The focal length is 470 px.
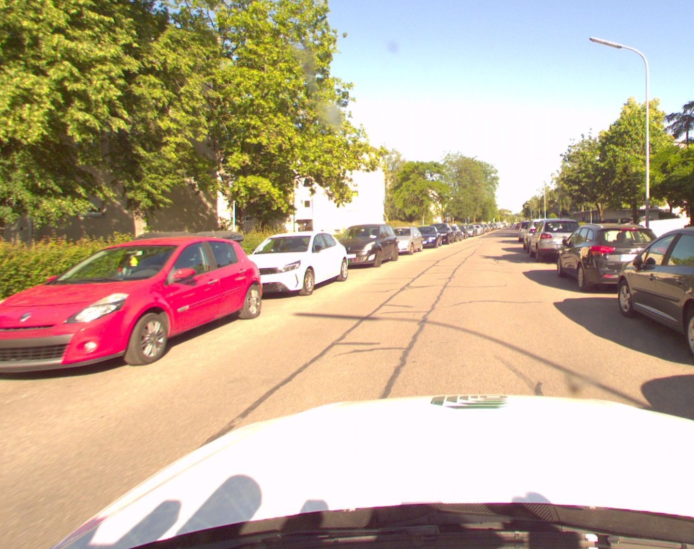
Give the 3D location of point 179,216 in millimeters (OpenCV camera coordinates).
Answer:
(-9488, -3560, 31108)

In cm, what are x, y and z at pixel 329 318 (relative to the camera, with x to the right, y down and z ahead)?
(-21, 73, 854)

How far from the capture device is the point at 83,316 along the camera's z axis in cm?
600

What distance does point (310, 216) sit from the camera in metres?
64.4

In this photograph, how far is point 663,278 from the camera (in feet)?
17.7

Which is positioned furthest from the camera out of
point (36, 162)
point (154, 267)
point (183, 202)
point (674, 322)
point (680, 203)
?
point (183, 202)

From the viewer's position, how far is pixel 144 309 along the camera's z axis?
20.9 ft

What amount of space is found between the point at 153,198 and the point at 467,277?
12331 millimetres

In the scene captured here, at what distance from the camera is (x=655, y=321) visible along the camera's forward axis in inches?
223

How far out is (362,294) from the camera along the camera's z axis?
11.2 m

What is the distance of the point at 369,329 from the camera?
7.33 m

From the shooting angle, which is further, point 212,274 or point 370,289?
point 370,289

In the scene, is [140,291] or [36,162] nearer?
[140,291]

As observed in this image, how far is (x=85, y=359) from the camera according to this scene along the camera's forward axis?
591 centimetres

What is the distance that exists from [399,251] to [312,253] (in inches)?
372

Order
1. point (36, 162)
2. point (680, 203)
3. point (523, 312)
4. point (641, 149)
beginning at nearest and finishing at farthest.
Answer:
point (523, 312)
point (36, 162)
point (680, 203)
point (641, 149)

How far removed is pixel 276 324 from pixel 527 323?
163 inches

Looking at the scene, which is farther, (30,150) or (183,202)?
(183,202)

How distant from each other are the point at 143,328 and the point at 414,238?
18.8m

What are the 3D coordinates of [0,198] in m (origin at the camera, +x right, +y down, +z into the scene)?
(-9.44, -2.26, 15.99)

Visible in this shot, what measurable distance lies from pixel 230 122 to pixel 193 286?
23754mm

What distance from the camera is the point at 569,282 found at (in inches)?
435

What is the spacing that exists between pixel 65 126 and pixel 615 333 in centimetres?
1567
